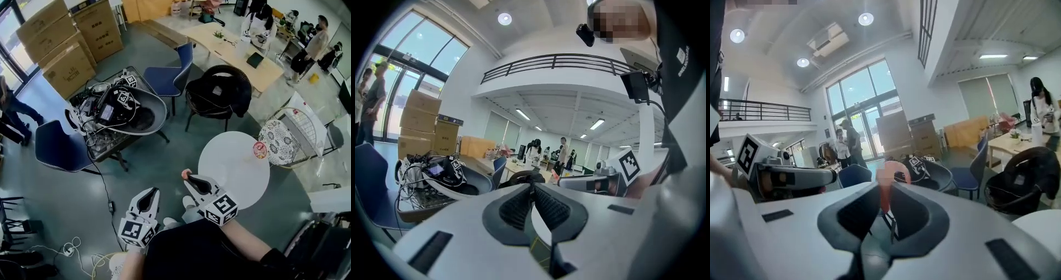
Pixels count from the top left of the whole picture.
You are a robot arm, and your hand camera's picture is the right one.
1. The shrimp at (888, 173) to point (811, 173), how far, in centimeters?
~10.9 centimeters
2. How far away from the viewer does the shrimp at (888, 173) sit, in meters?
~0.115 meters
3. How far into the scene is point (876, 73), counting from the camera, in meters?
~3.931 meters
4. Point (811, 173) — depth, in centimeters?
~12.1 centimeters
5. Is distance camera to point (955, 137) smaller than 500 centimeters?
yes
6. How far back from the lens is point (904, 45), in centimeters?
~313.4 centimeters
